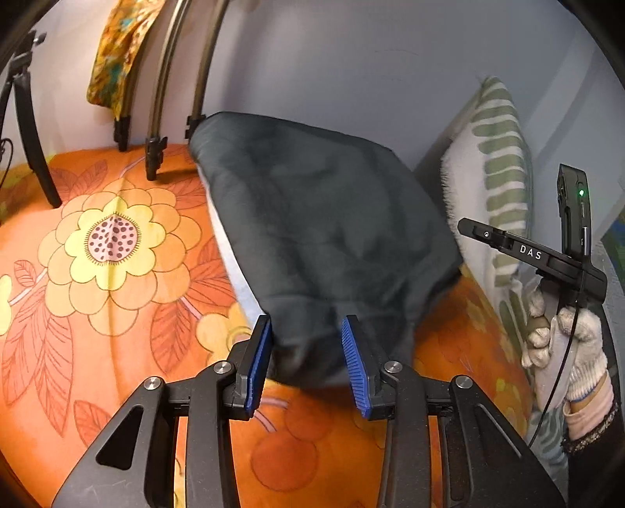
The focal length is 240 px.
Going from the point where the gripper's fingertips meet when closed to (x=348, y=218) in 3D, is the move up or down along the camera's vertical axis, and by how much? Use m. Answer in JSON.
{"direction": "up", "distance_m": 0.067}

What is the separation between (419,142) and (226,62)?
43.3 centimetres

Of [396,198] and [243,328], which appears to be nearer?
[243,328]

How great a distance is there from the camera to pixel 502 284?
37.6 cm

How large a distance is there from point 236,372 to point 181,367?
0.260 ft

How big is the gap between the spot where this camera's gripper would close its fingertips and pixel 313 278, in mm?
24

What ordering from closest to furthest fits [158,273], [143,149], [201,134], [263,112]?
[158,273]
[201,134]
[143,149]
[263,112]

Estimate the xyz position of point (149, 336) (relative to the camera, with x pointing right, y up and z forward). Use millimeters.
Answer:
(-103, -51, 124)

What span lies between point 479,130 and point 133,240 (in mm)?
608

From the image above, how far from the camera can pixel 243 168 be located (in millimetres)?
172

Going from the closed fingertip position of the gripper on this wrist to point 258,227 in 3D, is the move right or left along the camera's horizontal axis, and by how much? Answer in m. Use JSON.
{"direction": "left", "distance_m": 0.030}

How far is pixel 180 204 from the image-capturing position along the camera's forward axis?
0.673ft

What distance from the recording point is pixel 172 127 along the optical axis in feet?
0.79

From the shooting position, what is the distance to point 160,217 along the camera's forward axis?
0.19 meters

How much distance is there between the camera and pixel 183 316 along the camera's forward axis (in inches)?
5.69

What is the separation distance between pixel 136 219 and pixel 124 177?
0.240 feet

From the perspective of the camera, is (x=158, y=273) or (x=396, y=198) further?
(x=396, y=198)

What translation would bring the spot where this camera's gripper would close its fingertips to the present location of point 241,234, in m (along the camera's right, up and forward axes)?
(-0.040, 0.049, 0.009)

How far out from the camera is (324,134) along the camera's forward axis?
0.809ft

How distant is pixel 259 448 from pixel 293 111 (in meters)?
0.38

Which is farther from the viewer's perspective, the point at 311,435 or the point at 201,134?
the point at 201,134

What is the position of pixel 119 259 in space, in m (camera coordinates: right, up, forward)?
(-0.147, -0.001, 0.143)

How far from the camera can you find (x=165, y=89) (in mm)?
147

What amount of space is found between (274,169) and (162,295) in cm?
13.3

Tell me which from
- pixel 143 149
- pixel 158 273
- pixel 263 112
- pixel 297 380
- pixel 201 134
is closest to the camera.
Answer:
pixel 297 380

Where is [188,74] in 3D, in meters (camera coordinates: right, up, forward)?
(-0.141, 0.215, 0.192)

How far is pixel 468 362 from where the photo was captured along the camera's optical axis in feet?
0.76
